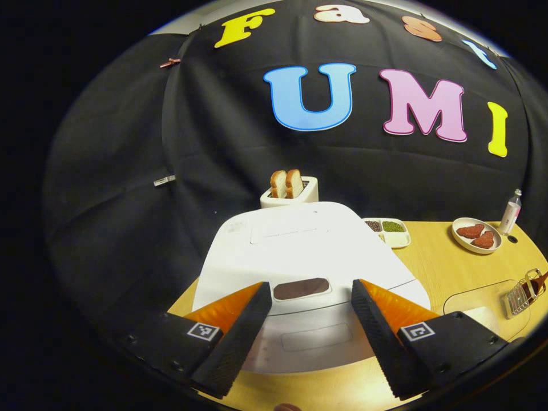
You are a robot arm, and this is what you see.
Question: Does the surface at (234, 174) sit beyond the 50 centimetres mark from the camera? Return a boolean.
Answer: True

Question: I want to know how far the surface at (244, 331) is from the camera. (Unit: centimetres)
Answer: About 8.6 centimetres from the camera.

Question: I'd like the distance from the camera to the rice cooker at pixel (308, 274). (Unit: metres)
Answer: Depth: 0.181 metres.

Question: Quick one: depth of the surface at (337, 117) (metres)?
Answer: About 0.510 metres from the camera.

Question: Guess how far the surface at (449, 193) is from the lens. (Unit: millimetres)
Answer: Depth: 414 millimetres.

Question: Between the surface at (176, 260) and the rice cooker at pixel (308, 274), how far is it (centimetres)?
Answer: I get 82.7 centimetres.

